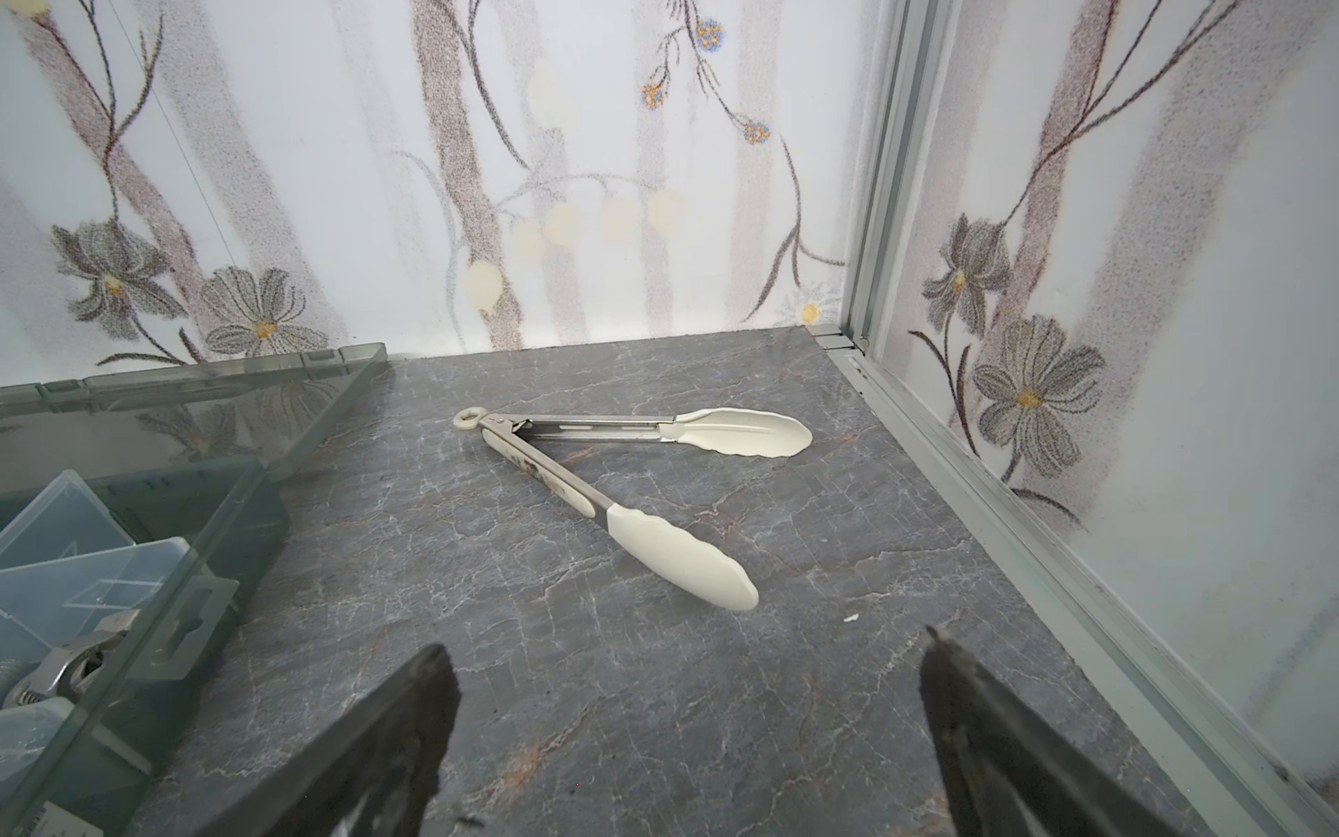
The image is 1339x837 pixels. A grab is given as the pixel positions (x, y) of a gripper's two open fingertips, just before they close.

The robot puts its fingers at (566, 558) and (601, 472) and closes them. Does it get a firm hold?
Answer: Yes

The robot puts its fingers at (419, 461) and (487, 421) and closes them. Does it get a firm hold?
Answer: No

